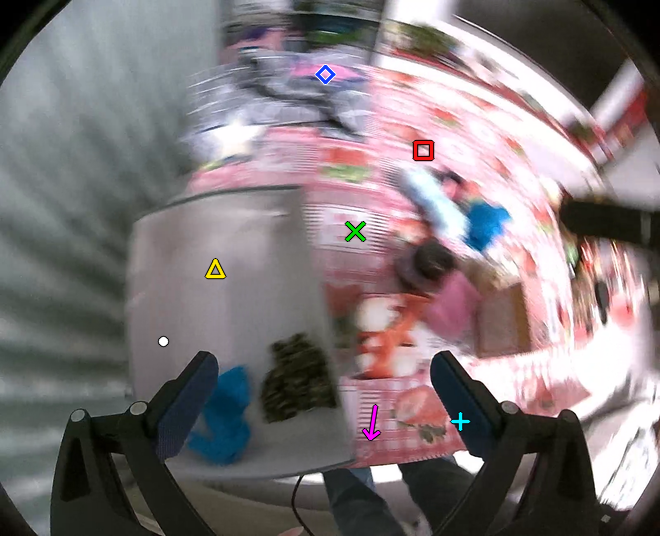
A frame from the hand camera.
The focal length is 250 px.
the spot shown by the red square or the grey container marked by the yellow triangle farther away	spot shown by the red square
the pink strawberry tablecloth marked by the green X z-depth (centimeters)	36.1
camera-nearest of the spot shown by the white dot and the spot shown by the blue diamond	spot shown by the white dot
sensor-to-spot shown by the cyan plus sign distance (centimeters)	7.3
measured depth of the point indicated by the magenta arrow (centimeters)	27.1
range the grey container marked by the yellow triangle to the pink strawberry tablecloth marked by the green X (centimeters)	20.4
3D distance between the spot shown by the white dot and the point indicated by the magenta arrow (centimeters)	28.7
